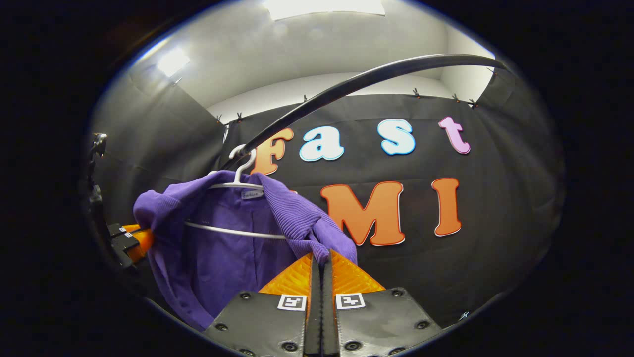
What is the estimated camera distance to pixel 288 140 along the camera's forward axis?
0.843 meters

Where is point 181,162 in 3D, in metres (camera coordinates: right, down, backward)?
(-0.787, -0.126, -0.662)

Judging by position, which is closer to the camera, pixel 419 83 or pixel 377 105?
pixel 377 105

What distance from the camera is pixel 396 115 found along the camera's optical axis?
738 mm

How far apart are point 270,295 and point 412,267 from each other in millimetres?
747

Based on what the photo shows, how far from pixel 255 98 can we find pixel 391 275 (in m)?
2.063

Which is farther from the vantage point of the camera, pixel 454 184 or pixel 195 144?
pixel 195 144

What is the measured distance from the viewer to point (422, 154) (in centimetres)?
64.2

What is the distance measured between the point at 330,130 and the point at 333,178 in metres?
0.300

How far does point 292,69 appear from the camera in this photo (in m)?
1.399

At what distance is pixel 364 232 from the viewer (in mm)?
620

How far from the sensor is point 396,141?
2.263 feet

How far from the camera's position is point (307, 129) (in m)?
0.842

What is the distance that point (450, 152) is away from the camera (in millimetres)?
610

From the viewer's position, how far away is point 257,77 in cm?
148.4

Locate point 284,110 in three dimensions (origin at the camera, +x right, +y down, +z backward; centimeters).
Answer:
(-22.1, -53.2, -93.4)

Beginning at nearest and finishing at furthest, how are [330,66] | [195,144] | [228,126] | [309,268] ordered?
[309,268]
[195,144]
[228,126]
[330,66]

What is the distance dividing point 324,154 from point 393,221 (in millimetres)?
470

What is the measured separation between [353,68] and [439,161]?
60.16 inches

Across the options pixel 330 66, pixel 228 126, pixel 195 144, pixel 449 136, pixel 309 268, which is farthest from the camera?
pixel 330 66

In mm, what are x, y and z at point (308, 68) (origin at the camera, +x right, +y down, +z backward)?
(-110, -1469, -1387)

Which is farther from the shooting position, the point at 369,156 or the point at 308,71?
the point at 308,71

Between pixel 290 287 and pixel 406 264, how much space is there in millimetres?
706
